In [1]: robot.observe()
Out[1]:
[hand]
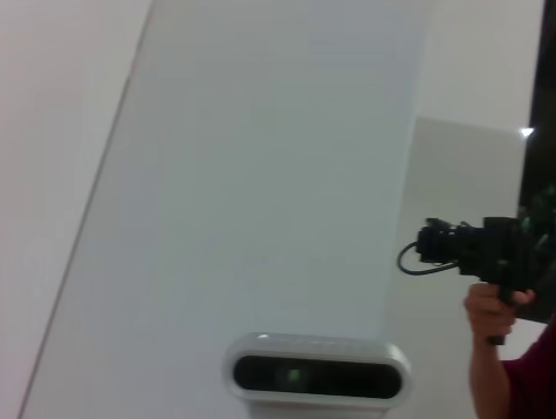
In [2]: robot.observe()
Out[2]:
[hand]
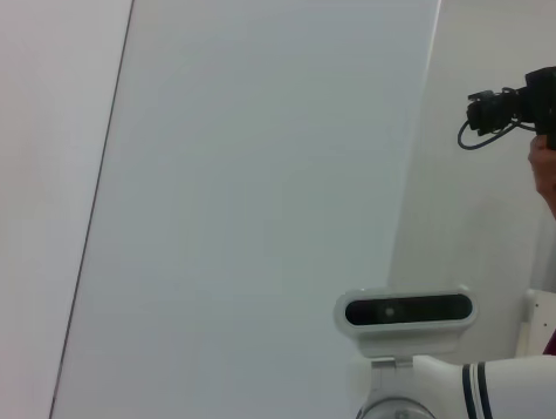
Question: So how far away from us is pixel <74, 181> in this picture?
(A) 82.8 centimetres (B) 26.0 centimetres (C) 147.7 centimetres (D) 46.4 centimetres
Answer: A

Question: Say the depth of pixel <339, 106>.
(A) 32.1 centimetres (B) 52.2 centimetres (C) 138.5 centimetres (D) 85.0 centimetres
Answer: D

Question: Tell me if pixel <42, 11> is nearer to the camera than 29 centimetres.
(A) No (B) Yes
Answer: A

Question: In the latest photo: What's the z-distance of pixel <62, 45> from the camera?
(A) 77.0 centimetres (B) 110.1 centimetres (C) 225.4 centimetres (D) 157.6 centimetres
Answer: A

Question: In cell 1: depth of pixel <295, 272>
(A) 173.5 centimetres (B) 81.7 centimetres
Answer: B

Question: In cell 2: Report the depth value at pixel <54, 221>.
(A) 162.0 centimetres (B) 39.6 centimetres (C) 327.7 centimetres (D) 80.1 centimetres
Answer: D

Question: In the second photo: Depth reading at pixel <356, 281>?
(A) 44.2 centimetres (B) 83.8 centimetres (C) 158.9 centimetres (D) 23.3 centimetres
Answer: B

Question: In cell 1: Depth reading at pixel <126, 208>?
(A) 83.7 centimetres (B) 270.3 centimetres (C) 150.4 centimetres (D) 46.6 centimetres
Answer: A

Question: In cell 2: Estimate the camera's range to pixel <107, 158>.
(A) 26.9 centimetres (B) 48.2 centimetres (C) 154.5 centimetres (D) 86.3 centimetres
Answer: D

